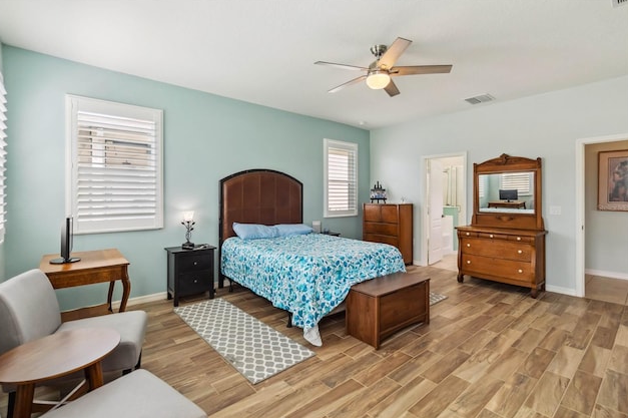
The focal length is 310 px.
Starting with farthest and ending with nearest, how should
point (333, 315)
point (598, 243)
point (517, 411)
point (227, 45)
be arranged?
1. point (598, 243)
2. point (333, 315)
3. point (227, 45)
4. point (517, 411)

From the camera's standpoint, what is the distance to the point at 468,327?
3.34 metres

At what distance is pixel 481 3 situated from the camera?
95.9 inches

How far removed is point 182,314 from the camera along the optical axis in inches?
144

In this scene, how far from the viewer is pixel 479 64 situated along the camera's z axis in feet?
11.7

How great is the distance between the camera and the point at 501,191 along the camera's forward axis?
5.00 meters

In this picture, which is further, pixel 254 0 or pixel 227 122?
pixel 227 122

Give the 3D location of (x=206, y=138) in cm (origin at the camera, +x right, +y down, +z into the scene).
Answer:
(-161, -105, 456)

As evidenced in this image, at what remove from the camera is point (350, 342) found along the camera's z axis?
2999mm

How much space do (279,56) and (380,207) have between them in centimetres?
376

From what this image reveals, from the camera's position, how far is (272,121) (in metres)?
5.32

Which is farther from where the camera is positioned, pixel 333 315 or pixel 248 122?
pixel 248 122

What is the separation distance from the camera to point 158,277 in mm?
4145

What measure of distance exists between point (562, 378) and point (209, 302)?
3.72 metres

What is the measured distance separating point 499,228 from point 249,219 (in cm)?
404

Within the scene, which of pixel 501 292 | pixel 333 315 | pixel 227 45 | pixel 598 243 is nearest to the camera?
pixel 227 45

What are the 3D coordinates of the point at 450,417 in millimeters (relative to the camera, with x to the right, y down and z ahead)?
(876, 1342, 1980)

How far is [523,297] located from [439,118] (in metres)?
3.37

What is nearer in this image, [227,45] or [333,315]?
[227,45]

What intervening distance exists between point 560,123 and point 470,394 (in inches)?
166

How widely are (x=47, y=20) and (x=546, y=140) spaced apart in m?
6.19

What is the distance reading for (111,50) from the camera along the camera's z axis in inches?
127

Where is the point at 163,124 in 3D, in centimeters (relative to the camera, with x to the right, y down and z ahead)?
(-206, -115, 416)
